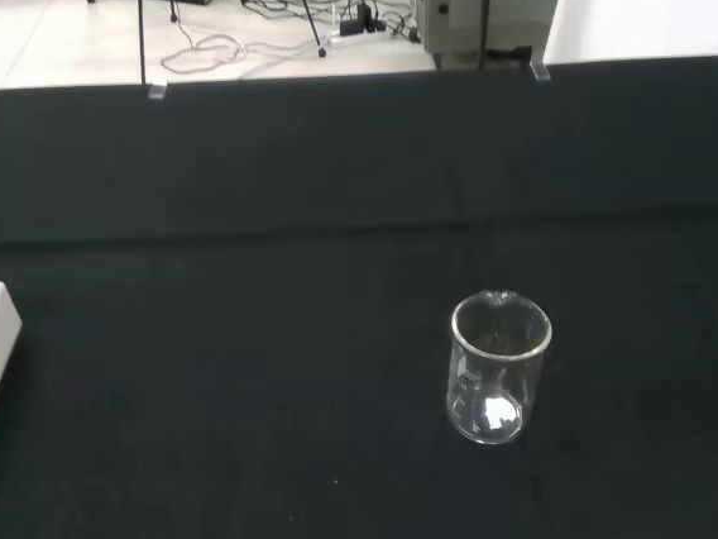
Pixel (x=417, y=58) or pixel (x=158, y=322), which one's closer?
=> Pixel (x=158, y=322)
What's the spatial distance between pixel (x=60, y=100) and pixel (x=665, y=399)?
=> 760 mm
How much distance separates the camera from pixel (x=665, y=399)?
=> 612 mm
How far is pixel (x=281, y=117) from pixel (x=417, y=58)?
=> 1671 mm
